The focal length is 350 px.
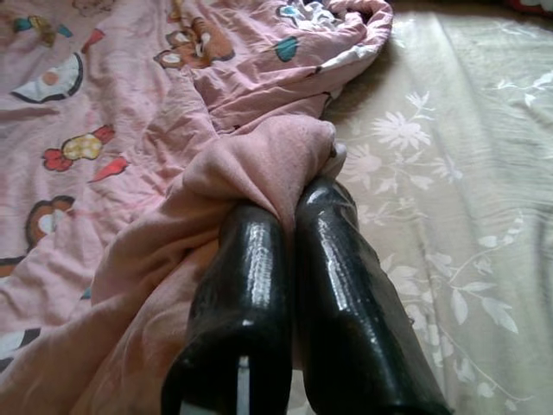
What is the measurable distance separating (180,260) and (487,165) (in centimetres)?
52.6

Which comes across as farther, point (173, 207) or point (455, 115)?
point (455, 115)

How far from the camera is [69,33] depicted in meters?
0.805

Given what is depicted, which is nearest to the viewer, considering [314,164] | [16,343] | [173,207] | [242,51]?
[314,164]

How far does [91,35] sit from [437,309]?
81.4 cm

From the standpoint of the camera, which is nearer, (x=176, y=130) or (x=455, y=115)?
(x=176, y=130)

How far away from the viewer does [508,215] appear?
0.445m

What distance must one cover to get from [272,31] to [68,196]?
1.790 feet

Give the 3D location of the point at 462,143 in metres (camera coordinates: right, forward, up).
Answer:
(0.294, 0.538, 0.097)

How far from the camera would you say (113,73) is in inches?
25.58

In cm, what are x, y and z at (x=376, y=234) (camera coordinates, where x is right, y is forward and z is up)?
(12.9, 43.9, -3.6)

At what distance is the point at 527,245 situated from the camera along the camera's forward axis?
0.415 metres

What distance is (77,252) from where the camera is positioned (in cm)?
39.0

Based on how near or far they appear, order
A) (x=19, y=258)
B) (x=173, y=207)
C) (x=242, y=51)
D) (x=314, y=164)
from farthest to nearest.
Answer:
1. (x=242, y=51)
2. (x=19, y=258)
3. (x=173, y=207)
4. (x=314, y=164)

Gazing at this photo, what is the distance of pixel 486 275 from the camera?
1.285ft

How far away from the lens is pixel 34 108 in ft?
1.955

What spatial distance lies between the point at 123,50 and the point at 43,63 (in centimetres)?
15.9

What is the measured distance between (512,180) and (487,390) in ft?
0.985

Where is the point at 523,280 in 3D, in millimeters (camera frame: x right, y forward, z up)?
(278, 385, -83)

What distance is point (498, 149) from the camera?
0.526m

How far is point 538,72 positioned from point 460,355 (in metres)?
0.595

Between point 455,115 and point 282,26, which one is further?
point 282,26

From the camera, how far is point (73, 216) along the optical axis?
42.4cm
